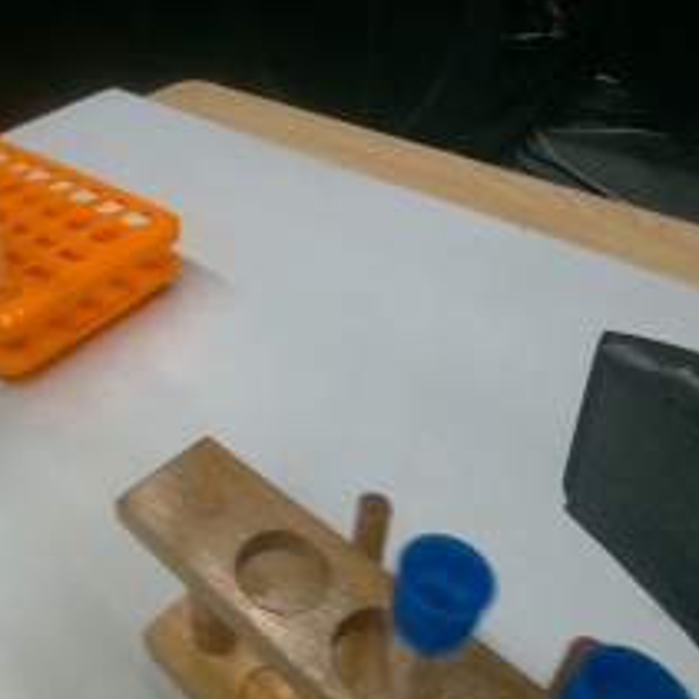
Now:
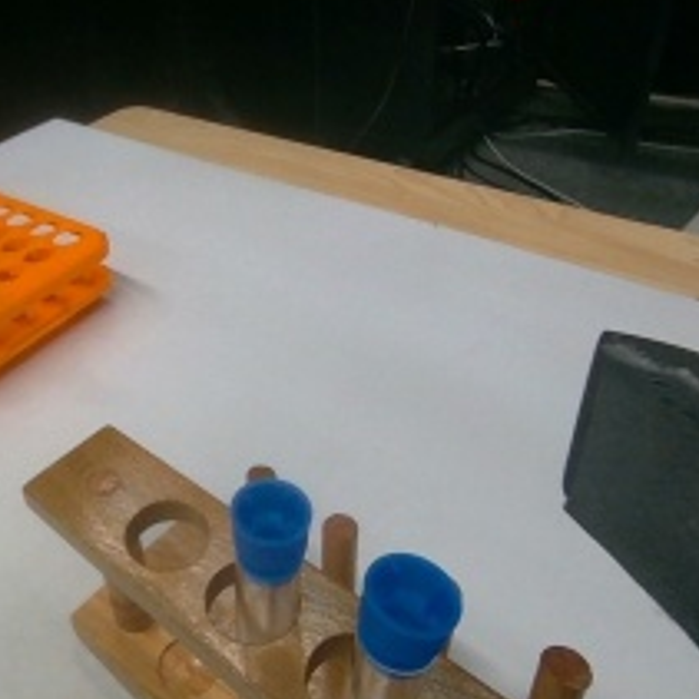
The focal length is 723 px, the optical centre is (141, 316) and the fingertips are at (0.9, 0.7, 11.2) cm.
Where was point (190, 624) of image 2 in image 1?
[294, 658]
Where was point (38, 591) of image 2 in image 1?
[104, 599]
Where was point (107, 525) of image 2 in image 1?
[213, 553]
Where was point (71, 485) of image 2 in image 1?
[169, 501]
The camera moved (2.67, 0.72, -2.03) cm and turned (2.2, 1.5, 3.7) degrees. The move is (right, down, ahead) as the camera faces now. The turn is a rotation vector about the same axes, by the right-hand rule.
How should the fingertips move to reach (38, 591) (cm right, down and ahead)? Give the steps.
In image 1: (104, 599)
Lens distortion: small
Corrected for the turn = (104, 599) rotated by (-2.2, -1.5, -3.7) degrees = (104, 634)
Parallax in x = 104 - 38 = 66 px
Pixels from centre = 104 - 141 = -37 px
Depth = (focal length * move right - pixels from centre * move ahead) / parallax = (723 * 2.67 - (-37) * (-2.03)) / 66 = (1930.41 - 75.11) / 66 = 1855.3 / 66 = 28.1 cm
Right of the camera = (x - centre x) * depth / focal length = (38 - 141) * 28.1 / 723 = -4.0 cm
Down from the camera = (y - centre y) * depth / focal length = (591 - 316) * 28.1 / 723 = 10.7 cm
Offset = (right, down, depth) - fingertips = (-4.0, 10.7, 28.1) - (0.9, 0.7, 11.2) = (-4.9, 10.0, 16.9) cm
Between the fingers? no
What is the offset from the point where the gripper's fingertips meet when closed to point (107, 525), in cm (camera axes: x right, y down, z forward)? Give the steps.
In image 1: (213, 553)
Lens distortion: small
Corrected for the turn = (213, 553) rotated by (-2.2, -1.5, -3.7) degrees = (211, 579)
Parallax in x = 211 - 107 = 104 px
Pixels from centre = 211 - 141 = 70 px
Depth = (focal length * move right - pixels from centre * move ahead) / parallax = (723 * 2.67 - 70 * (-2.03)) / 104 = (1930.41 - (-142.1)) / 104 = 2072.51 / 104 = 19.9 cm
Right of the camera = (x - centre x) * depth / focal length = (107 - 141) * 19.9 / 723 = -0.9 cm
Down from the camera = (y - centre y) * depth / focal length = (525 - 316) * 19.9 / 723 = 5.8 cm
Offset = (right, down, depth) - fingertips = (-0.9, 5.8, 19.9) - (0.9, 0.7, 11.2) = (-1.8, 5.1, 8.7) cm
Between the fingers? no
